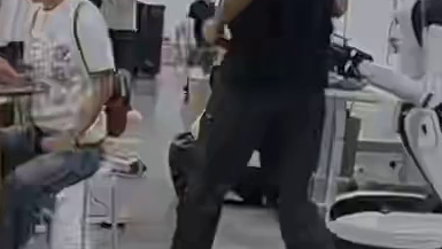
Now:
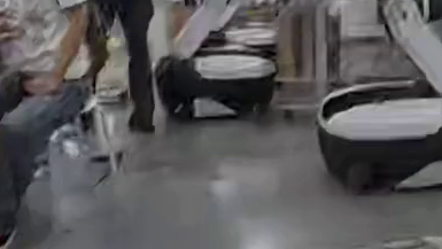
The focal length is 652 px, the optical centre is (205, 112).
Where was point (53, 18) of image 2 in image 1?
[78, 80]
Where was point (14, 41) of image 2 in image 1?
[35, 96]
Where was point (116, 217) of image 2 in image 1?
out of view
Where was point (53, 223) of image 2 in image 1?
out of view
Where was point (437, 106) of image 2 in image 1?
out of view
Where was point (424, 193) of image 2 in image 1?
out of view
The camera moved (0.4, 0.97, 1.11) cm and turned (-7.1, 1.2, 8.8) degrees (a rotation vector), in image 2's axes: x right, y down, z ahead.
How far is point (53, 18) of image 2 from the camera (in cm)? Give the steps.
Same point in image 1: (78, 80)
Lens distortion: small
Corrected for the turn = (78, 80) rotated by (7.1, -1.2, -8.8) degrees = (52, 19)
Parallax in x = 52 - 53 = -1 px, too small to triangulate
Depth by eye ≈ 231.3 cm
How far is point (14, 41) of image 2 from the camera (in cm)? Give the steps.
Same point in image 1: (35, 96)
Lens distortion: too large to triangulate
Depth by eye ≈ 233.4 cm
